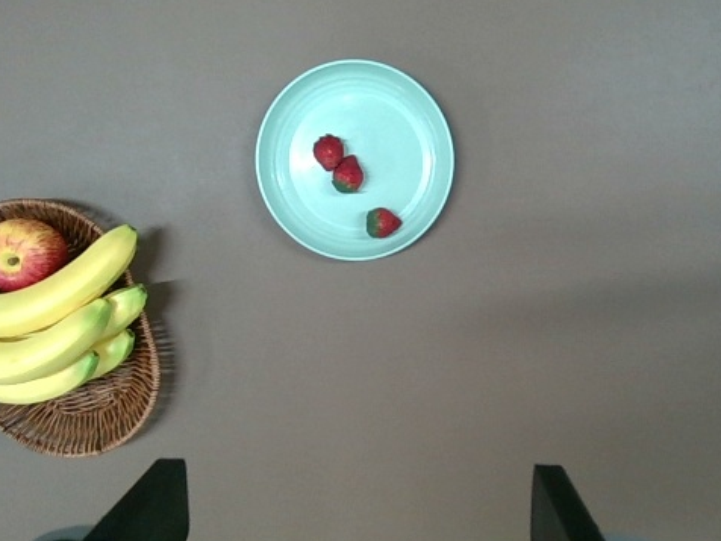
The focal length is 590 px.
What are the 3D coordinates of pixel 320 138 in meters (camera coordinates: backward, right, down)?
(-0.595, -0.040, -0.132)

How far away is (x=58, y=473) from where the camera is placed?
2.247 feet

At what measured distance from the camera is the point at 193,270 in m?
0.64

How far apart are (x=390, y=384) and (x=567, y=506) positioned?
53.1 cm

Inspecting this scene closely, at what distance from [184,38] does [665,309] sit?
1.911 feet

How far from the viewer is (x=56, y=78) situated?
2.021 feet

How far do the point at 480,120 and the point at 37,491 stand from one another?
2.126 ft

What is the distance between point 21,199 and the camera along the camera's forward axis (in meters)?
0.64

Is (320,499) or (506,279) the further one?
(320,499)

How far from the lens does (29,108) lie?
62.2cm

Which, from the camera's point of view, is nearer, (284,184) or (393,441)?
(284,184)

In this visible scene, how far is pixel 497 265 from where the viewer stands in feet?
2.04

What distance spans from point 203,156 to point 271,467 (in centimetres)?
35.1

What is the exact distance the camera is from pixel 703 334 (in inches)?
24.53

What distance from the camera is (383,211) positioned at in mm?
600

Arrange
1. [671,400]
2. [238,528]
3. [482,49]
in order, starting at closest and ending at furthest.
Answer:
[482,49], [671,400], [238,528]

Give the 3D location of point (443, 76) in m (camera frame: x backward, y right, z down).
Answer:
(-0.597, 0.085, -0.198)
